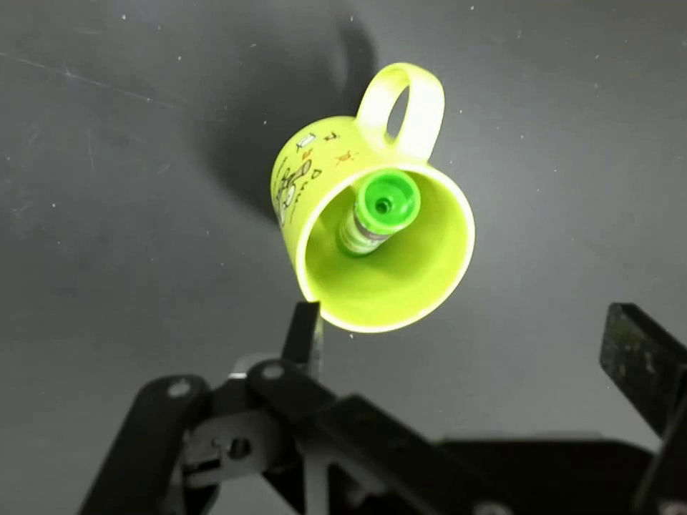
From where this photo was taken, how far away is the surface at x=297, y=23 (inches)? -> around 10.9 inches
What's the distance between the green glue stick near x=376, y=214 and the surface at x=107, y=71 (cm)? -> around 15.3 centimeters
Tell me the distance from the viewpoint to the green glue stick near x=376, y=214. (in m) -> around 0.230 meters
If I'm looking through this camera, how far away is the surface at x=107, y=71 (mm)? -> around 265 millimeters
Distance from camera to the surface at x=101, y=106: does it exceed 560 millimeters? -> no
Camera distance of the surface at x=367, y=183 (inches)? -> around 8.6 inches
